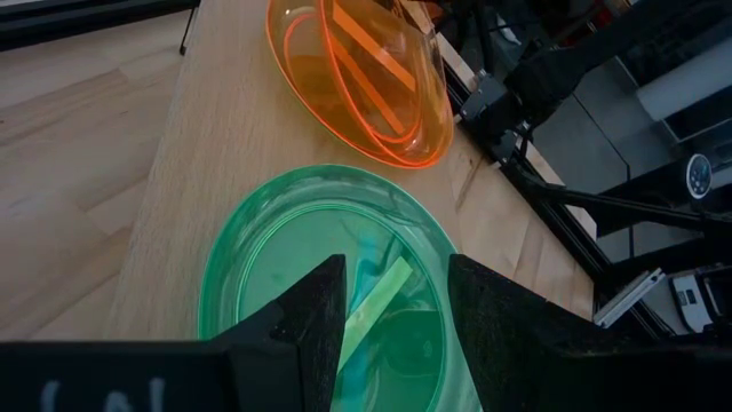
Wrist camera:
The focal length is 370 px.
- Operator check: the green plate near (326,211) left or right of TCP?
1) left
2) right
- 1)
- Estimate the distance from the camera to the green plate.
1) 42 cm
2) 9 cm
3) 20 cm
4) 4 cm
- 3)
